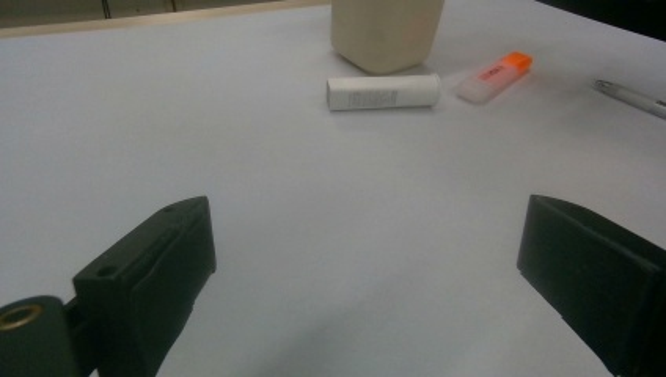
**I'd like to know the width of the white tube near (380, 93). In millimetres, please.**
24 millimetres.

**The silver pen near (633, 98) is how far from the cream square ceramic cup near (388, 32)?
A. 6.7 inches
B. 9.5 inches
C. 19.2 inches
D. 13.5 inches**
B

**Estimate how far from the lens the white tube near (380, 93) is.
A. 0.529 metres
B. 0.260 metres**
B

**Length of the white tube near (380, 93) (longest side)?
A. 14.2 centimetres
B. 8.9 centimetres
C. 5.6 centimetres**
B

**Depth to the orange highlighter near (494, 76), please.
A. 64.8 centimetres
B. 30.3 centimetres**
B

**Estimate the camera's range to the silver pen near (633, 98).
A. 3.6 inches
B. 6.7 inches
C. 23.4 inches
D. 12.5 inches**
D

